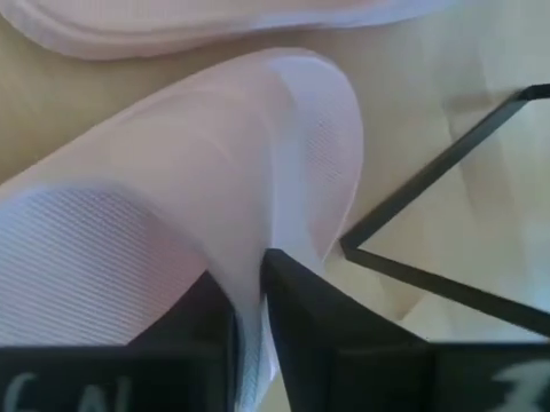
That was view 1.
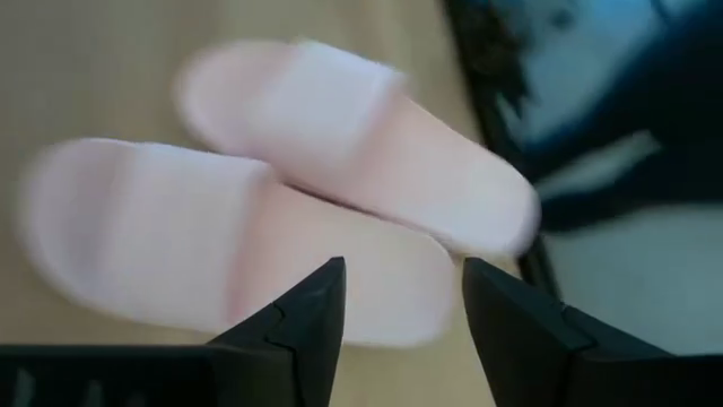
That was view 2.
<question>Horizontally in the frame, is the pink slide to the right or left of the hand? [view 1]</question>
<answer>left</answer>
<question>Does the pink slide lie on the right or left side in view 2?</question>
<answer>left</answer>
